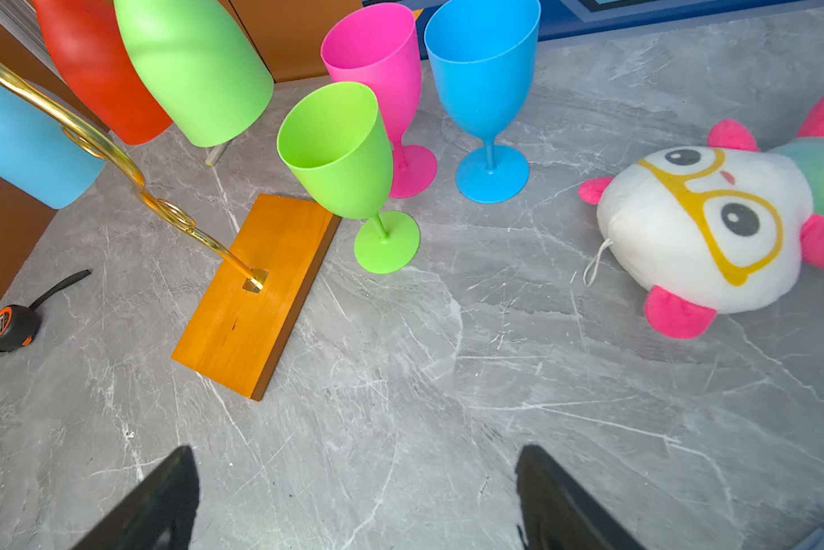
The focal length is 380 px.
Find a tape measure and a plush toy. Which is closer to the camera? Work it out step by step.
Tape measure: at (16, 322), depth ≈ 52.8 cm
Plush toy: at (717, 217), depth ≈ 24.6 cm
Compare the depths: 24.6 < 52.8
Closer: plush toy
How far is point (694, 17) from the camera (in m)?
0.422
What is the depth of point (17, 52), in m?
0.691
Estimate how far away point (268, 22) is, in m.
0.591
